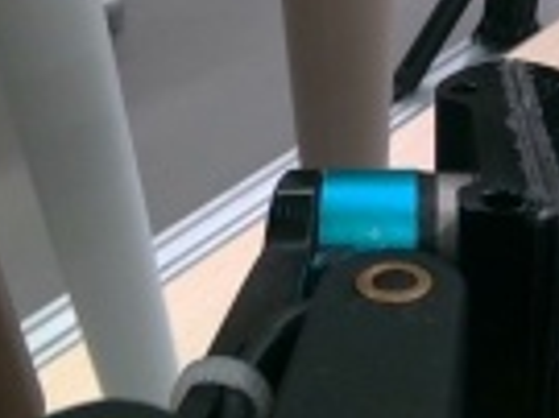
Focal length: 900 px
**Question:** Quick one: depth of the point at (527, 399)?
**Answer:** 8.5 cm.

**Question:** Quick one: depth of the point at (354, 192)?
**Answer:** 8.8 cm.

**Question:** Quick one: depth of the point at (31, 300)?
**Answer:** 139.9 cm.

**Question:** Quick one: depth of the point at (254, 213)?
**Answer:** 149.3 cm.

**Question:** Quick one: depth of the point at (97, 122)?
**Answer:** 16.4 cm.

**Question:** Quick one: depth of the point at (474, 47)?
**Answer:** 174.9 cm.

